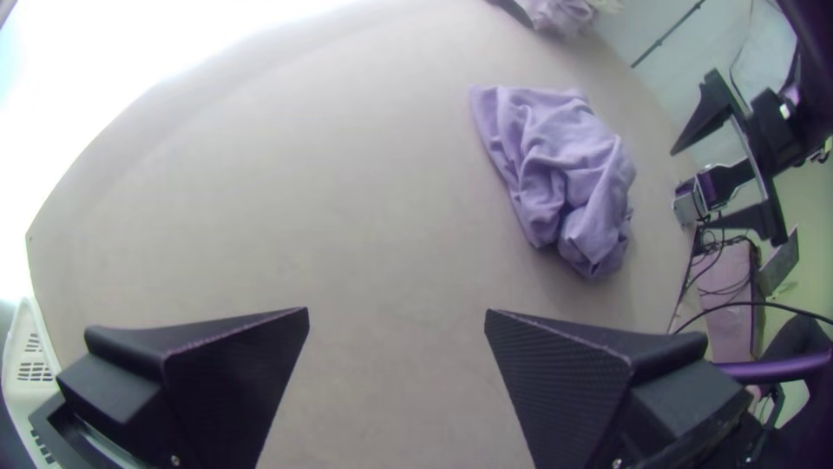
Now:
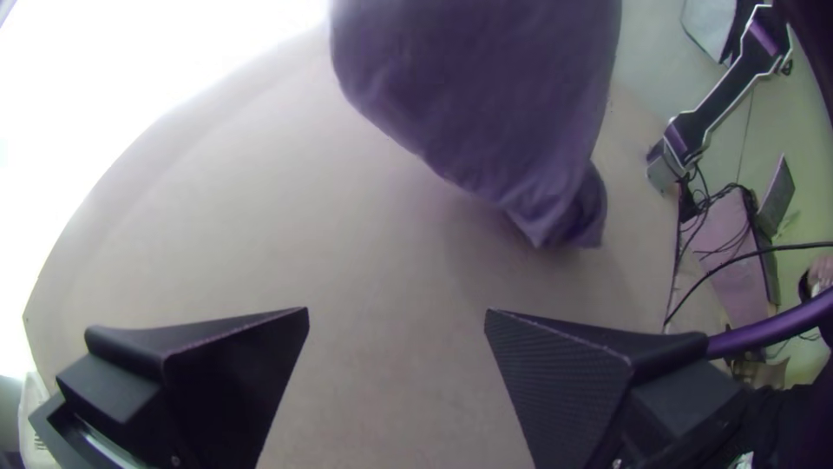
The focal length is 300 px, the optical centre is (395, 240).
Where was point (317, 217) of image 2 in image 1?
[386, 174]
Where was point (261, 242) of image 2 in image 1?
[325, 188]
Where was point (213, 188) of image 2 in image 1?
[275, 122]
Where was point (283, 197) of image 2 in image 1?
[353, 147]
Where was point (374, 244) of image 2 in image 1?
[438, 212]
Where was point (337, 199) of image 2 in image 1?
[407, 160]
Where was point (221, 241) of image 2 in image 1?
[280, 178]
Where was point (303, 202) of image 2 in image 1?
[373, 156]
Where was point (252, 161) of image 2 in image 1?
[323, 103]
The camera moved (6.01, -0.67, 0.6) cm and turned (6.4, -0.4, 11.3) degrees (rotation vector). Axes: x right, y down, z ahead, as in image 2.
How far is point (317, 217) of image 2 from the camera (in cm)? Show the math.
Same point in image 1: (386, 174)
Lens distortion: small
Corrected for the turn = (386, 174) rotated by (-6.4, 0.4, -11.3) degrees = (379, 211)
Disparity in x = 379 - 317 = 62 px
Pixels from centre = 379 - 395 = -16 px
Depth = (focal length * move right - pixels from centre * move ahead) / disparity = (300 * 6.01 - (-16) * 0.6) / 62 = (1803 - (-9.6)) / 62 = 1812.6 / 62 = 29.2 cm
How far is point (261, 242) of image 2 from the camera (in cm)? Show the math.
Same point in image 1: (325, 188)
Lens distortion: too large to triangulate
Estimated depth: about 26.9 cm
